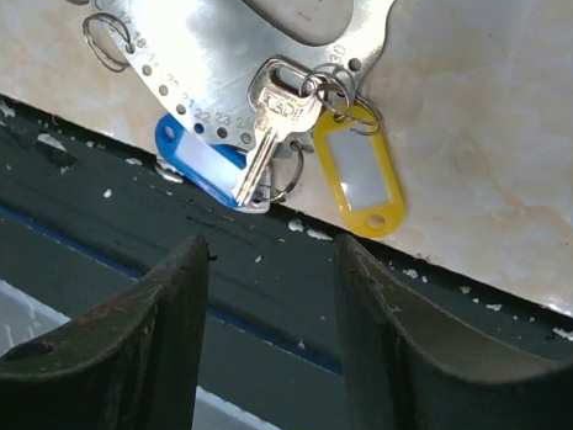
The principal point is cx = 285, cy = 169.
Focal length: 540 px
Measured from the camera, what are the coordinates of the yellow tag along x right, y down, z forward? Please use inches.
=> (0.9, -0.2, 7.1)
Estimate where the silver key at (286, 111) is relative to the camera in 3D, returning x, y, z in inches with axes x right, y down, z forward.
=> (0.0, -0.8, 7.1)
